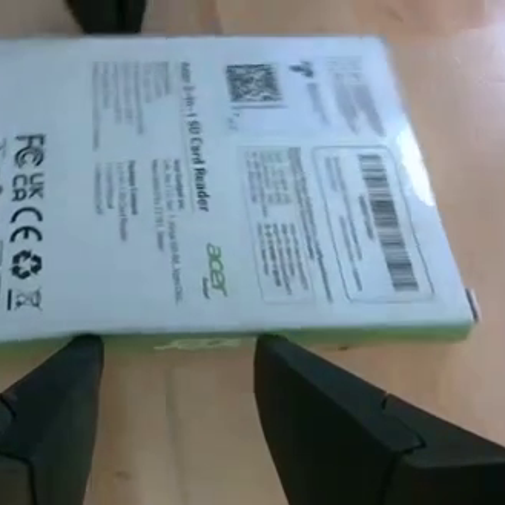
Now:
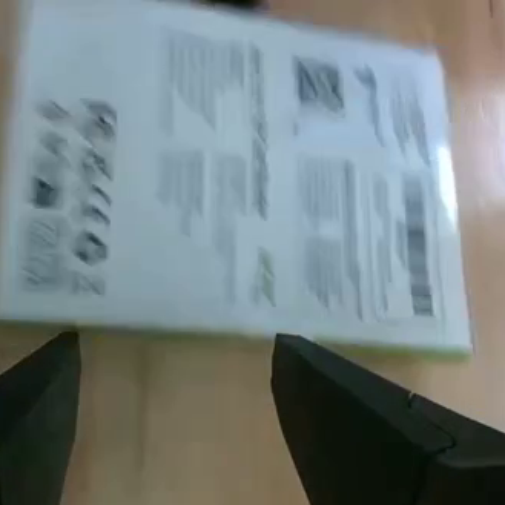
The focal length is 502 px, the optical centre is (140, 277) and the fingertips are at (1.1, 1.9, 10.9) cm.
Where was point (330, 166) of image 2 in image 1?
[274, 153]
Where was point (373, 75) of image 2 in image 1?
[310, 65]
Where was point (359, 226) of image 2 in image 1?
[315, 206]
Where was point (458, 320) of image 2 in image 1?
[450, 289]
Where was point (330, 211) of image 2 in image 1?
[279, 195]
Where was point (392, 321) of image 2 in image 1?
[369, 299]
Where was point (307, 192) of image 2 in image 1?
[251, 181]
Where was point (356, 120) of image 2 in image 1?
[297, 107]
